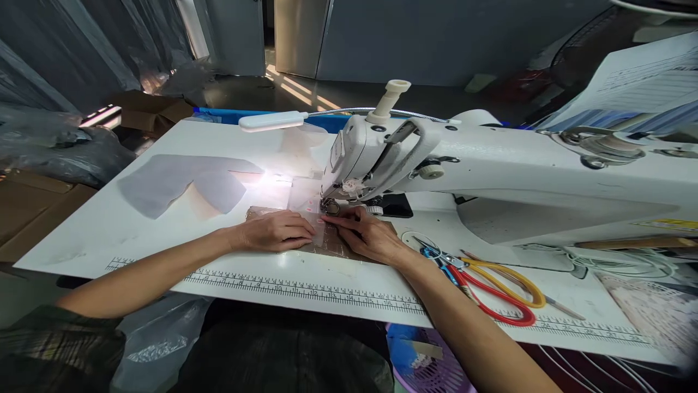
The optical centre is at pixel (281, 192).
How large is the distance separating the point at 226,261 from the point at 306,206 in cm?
18.6

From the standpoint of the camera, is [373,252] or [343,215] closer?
[373,252]

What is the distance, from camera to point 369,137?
14.5 centimetres

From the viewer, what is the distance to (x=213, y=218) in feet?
1.044

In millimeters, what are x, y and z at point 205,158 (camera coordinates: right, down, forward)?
(-189, -113, 422)

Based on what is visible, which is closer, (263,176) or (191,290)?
(191,290)

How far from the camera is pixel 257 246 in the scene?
0.246m

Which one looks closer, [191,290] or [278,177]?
[191,290]

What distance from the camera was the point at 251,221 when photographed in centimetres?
26.5

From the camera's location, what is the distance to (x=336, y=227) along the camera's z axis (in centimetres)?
31.0

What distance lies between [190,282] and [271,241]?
145 mm

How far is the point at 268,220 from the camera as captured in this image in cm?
24.9

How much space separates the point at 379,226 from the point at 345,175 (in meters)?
0.149

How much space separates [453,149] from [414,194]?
0.269 meters

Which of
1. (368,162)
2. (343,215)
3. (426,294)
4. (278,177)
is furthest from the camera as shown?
(278,177)

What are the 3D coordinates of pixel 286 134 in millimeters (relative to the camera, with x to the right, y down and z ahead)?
(13, -220, 482)

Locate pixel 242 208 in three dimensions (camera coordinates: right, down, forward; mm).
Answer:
(-76, 41, 333)

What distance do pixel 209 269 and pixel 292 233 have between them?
15.0cm

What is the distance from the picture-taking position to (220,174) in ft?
1.267

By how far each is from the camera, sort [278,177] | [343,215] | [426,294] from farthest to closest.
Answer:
[278,177] > [343,215] > [426,294]

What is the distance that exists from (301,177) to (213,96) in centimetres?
381.1

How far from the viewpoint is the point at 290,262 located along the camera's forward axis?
27.1 cm

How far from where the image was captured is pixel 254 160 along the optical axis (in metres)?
0.421
